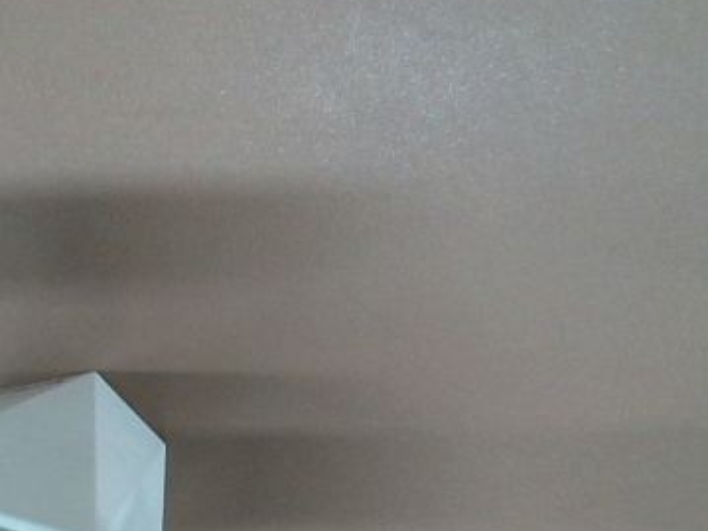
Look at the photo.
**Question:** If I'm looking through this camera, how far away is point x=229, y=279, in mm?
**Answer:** 226 mm

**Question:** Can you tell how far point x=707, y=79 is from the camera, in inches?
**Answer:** 9.1 in

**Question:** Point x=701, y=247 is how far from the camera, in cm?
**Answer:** 23.9 cm

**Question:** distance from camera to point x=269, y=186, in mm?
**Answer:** 223 mm

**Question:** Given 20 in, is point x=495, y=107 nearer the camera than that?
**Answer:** yes

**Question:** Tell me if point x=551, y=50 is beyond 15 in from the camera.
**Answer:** no

